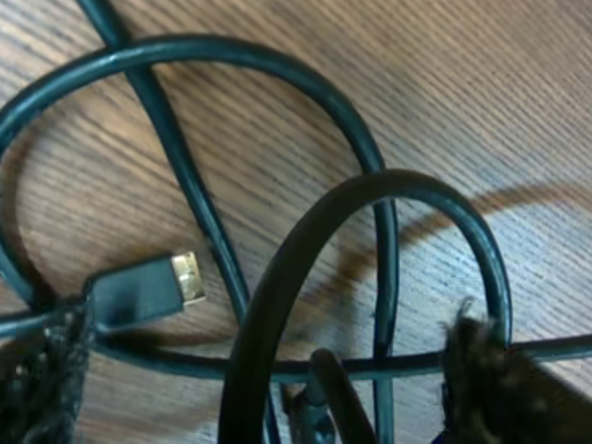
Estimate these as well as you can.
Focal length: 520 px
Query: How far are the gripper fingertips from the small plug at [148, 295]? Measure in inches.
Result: 1.7 in in a straight line.
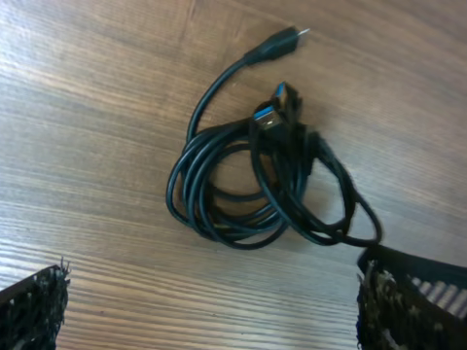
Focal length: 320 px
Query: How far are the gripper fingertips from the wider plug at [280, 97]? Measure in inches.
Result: 6.8 in in a straight line.
